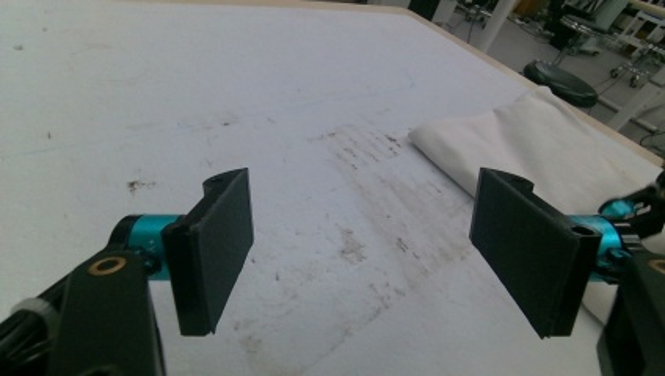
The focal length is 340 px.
Question: Given pixel (450,323) and the cloth at (534,133), return the one farther from the camera.
Answer: I think the cloth at (534,133).

Question: How far away does pixel (529,129) sit from the point where this was shot?
Answer: 331mm from the camera.

Question: which one is more distant pixel (223,218) or pixel (405,199)
Answer: I'd go with pixel (405,199).

Question: How much farther than pixel (32,33) is pixel (537,152) from the camera?
Answer: Looks like 62mm.

Question: Distance, pixel (223,218) to the cloth at (534,133)?
Answer: The distance is about 334mm.

Question: Find the distance between pixel (537,152) and pixel (405,199).
Answer: They're about 169mm apart.

